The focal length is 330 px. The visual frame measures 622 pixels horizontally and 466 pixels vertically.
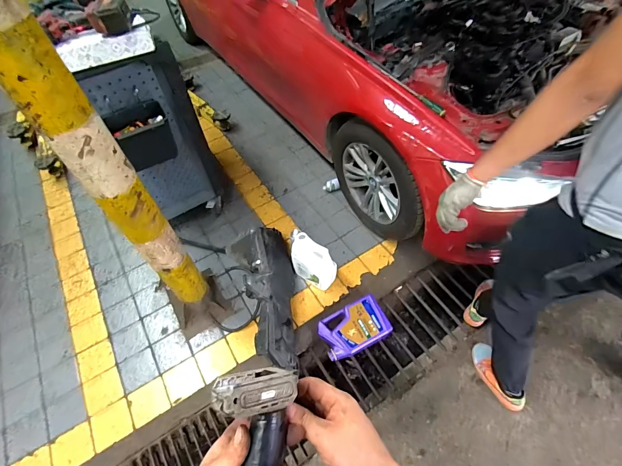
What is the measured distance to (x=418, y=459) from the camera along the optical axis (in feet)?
4.32

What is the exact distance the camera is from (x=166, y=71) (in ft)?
4.39

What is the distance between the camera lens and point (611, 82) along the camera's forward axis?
59.1 cm

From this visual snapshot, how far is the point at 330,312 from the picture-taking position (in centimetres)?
160.2

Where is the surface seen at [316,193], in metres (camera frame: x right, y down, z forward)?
(0.035, -0.250, 2.086)

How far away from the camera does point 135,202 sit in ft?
3.39

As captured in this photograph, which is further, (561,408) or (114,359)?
(114,359)

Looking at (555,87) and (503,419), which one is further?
(503,419)

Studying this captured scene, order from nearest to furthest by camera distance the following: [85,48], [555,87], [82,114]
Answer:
[555,87]
[82,114]
[85,48]

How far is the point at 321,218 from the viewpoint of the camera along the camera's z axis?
6.440 feet

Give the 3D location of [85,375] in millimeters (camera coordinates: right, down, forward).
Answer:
(-1010, 641, 1491)

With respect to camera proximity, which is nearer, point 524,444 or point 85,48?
point 85,48

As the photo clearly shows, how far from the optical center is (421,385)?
56.31 inches

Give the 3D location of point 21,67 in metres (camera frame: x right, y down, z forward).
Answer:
(-0.595, -0.339, 0.683)

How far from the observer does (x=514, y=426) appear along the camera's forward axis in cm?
130.6

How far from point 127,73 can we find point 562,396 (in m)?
2.19

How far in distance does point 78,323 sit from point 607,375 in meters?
2.40

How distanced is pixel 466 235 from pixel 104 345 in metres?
1.74

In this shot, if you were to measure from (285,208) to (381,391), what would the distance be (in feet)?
3.70

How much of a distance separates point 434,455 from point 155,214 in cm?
137.3

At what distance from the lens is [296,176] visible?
2200 mm

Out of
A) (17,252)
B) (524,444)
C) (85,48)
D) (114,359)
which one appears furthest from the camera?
(17,252)

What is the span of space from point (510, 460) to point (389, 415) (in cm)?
45.3
